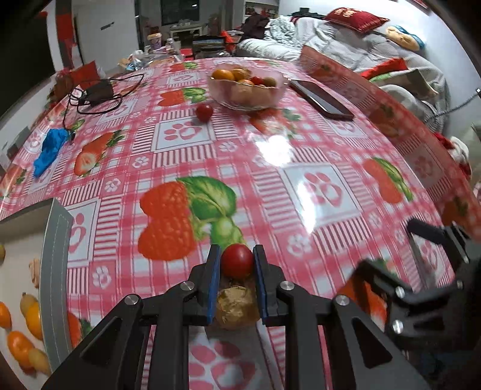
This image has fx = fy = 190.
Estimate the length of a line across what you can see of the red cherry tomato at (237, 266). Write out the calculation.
Physical span ≈ 2.2 cm
Endpoints: (237, 243), (237, 280)
Span in the image = 280 − 243 = 37 px
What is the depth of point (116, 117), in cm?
23.7
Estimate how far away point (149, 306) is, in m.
0.064
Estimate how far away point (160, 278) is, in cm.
11.4
